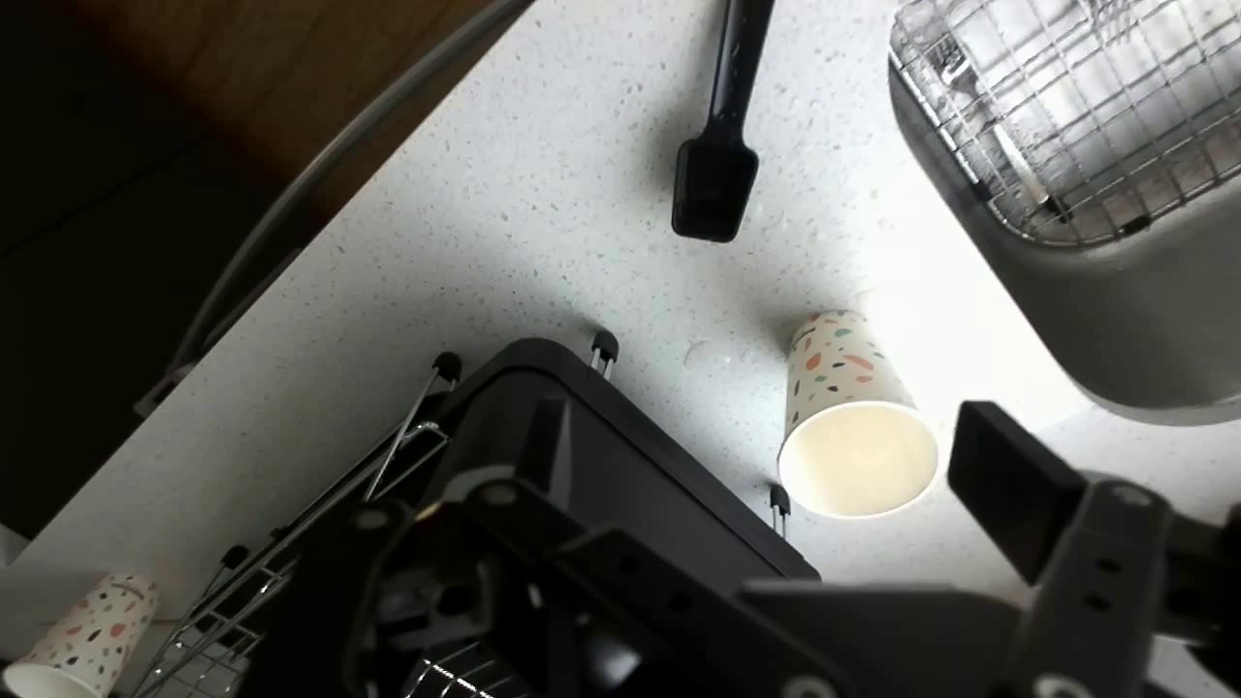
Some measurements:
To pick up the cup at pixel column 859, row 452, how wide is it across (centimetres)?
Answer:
7.8 cm
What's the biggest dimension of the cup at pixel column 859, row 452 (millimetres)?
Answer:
119 mm
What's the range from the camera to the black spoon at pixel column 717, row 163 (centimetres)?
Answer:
38.4 cm
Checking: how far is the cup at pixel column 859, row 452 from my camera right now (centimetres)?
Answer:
40.8 cm
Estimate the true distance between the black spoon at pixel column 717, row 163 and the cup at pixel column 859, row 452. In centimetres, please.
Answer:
18.2 cm
